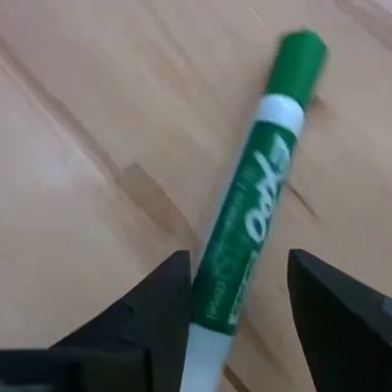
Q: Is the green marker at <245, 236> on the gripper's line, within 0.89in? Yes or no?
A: yes
